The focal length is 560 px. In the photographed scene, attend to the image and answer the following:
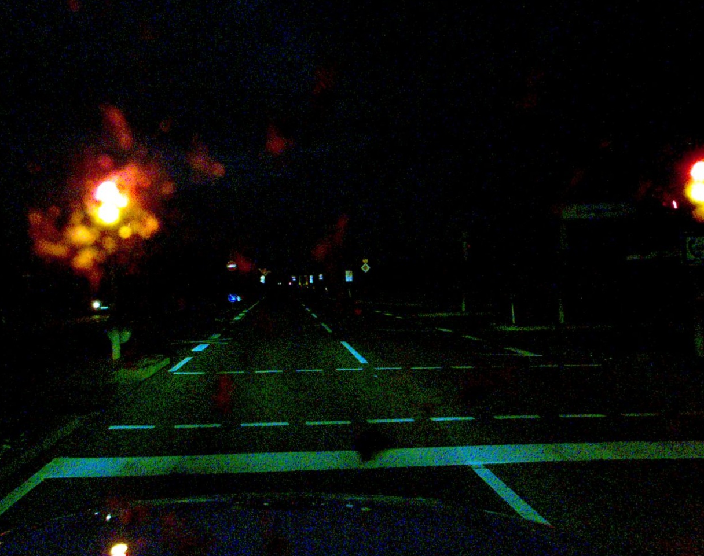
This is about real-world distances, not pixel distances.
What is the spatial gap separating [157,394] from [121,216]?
171 inches

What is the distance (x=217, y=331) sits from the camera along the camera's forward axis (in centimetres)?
1806

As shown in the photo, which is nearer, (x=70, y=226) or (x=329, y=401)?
(x=329, y=401)

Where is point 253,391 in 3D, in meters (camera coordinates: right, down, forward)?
(-1.39, 1.60, 7.82)

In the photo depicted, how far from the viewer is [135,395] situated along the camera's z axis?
7.45 meters

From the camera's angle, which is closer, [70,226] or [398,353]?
[398,353]

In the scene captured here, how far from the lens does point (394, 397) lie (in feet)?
24.4

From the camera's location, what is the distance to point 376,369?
9.94 metres

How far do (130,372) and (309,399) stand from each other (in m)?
3.64

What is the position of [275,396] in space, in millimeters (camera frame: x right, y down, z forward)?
(-1022, 1561, 7458)

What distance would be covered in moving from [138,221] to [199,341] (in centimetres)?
537

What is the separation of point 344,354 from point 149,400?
17.5ft

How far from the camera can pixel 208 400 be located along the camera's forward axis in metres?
7.21

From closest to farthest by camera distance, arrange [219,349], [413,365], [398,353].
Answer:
[413,365] < [398,353] < [219,349]

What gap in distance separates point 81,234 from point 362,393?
5.95 metres

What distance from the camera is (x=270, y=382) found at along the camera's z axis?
8497 millimetres

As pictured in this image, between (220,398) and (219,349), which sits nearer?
(220,398)

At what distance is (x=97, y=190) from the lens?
9976mm

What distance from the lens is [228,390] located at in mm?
7836

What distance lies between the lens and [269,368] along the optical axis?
9920 millimetres

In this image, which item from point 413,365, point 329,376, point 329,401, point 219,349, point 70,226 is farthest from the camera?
point 70,226

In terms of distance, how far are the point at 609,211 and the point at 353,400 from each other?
14623 mm

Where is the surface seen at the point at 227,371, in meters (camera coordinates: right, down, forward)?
(-2.15, 1.62, 9.56)
